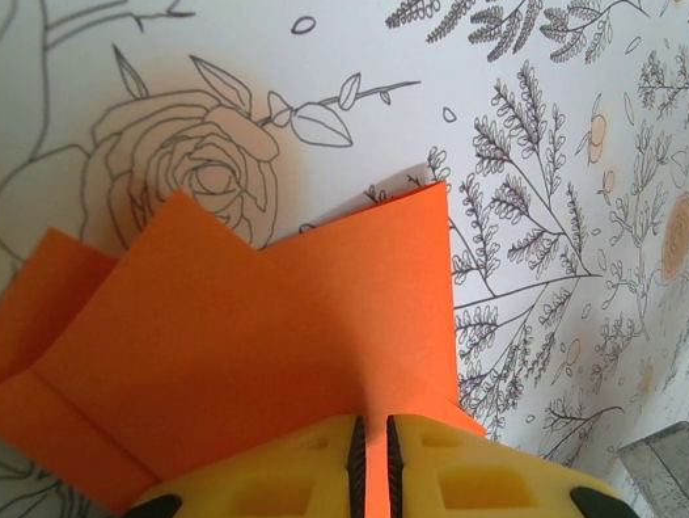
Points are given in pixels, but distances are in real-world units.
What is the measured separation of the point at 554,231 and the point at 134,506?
0.378 ft

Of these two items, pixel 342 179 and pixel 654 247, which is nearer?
pixel 342 179

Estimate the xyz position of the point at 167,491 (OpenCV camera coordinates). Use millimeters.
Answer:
(-23, 30, 67)

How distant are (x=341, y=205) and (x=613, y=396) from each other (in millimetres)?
172

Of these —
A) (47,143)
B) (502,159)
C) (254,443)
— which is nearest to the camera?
(47,143)

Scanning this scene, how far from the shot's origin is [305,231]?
79 millimetres

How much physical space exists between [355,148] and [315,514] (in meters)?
0.053

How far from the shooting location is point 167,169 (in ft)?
0.207

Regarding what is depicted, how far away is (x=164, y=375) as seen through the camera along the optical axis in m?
0.067

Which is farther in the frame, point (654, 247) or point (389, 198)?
point (654, 247)

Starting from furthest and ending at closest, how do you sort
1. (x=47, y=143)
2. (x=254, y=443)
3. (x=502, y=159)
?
(x=502, y=159), (x=254, y=443), (x=47, y=143)

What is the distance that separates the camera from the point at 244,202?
0.234ft

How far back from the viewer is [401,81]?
0.086 metres

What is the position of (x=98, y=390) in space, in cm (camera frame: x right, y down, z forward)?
(-2.9, 1.6, 6.2)

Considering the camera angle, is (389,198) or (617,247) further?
(617,247)

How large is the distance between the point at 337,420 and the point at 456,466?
0.075ft

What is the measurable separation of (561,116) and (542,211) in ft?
0.080

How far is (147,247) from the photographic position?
6.2 cm

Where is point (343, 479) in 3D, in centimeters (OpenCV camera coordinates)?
(0.0, 2.9, 6.8)

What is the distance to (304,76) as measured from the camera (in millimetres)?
73

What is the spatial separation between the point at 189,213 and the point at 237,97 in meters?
0.017

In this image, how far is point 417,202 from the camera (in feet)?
0.306

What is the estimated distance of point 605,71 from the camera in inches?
5.37
